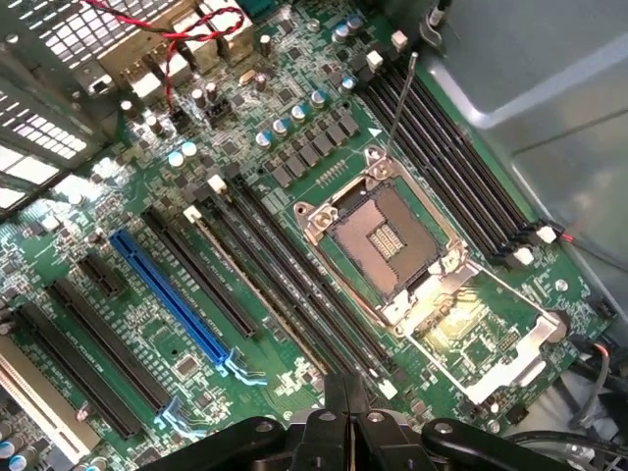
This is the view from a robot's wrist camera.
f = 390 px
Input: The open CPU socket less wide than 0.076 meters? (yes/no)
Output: no
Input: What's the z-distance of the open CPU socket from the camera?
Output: Approximately 0.235 meters.
